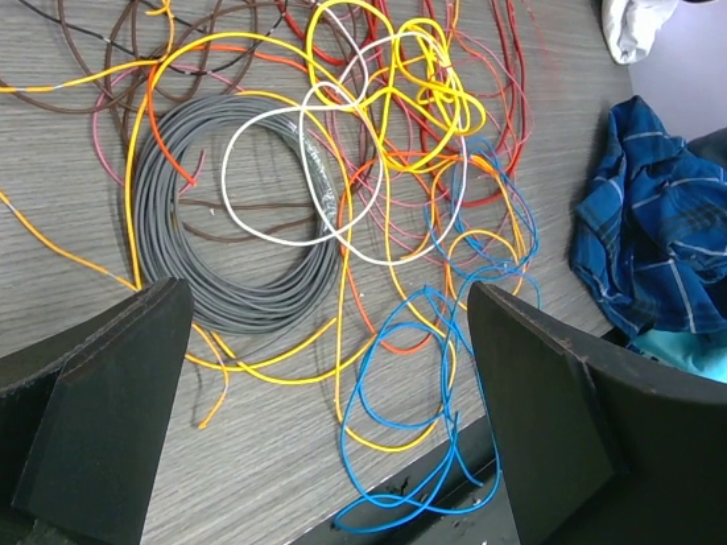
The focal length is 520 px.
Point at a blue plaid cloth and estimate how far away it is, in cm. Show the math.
Pixel: (665, 252)
Edge pixels: (666, 133), (666, 330)
Apparent size = 330 - 133 = 197 px
Real size ~ 19.7 cm
Depth = focal length * real size / apparent size = 520 * 19.7 / 197 = 52.0 cm
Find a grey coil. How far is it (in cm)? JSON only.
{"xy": [231, 308], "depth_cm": 24.6}
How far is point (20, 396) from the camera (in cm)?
6.9
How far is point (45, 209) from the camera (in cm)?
21.1
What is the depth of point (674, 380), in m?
0.076
